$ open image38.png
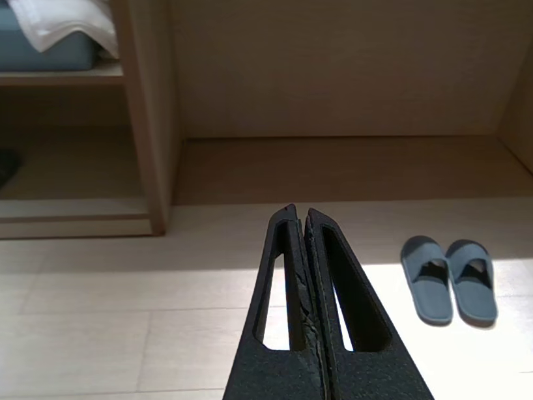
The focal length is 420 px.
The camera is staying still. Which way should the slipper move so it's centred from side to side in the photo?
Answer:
left
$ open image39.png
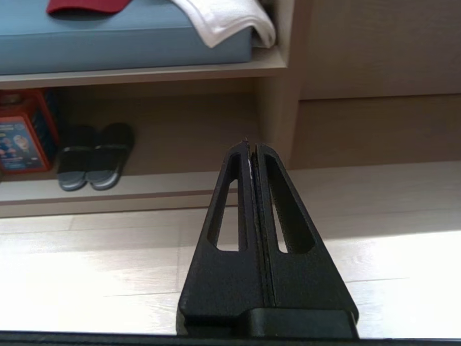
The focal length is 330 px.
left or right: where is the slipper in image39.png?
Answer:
left
